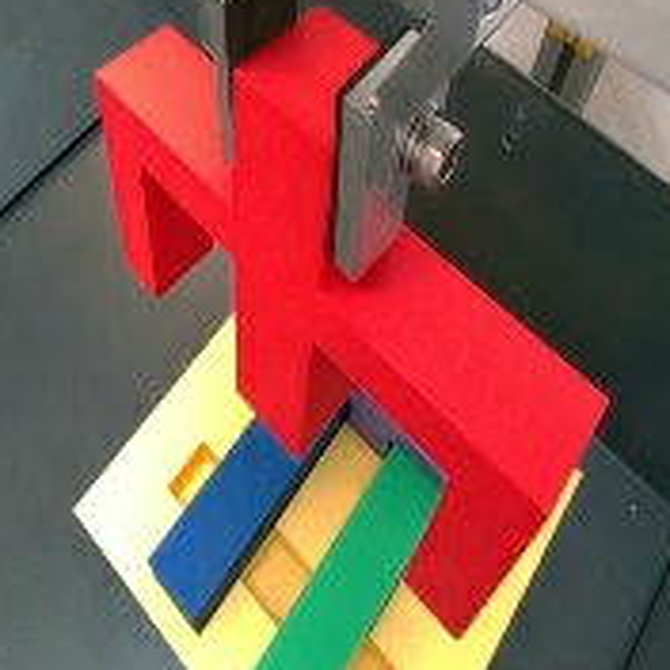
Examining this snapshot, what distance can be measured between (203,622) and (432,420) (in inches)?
9.60

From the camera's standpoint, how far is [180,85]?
174mm

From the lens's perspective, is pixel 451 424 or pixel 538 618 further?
pixel 538 618

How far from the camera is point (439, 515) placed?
0.155 metres

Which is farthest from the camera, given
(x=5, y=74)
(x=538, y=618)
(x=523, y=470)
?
(x=5, y=74)

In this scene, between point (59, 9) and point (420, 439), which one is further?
point (59, 9)

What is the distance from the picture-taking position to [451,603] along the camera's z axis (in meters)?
0.174

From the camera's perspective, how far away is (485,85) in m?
0.405

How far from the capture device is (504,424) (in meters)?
0.135

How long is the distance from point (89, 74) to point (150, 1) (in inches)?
3.31

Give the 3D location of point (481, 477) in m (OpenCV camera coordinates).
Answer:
(0.032, 0.024, 0.136)

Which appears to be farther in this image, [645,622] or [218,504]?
[645,622]

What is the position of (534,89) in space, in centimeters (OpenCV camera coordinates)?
(12.6, -11.7, 38.5)

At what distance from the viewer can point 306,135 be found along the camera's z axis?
0.123m

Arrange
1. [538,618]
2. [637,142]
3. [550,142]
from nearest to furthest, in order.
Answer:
[550,142], [538,618], [637,142]

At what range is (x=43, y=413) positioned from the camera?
43.3cm

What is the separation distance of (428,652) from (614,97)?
1.585 ft

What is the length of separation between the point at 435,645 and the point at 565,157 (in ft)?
0.782

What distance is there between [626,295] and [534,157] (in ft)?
0.290

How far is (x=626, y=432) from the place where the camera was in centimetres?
45.2

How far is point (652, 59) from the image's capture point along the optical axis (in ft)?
0.227

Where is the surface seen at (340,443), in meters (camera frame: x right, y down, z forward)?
(0.003, 0.053, 0.391)

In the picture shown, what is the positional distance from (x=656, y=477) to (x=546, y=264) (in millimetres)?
141
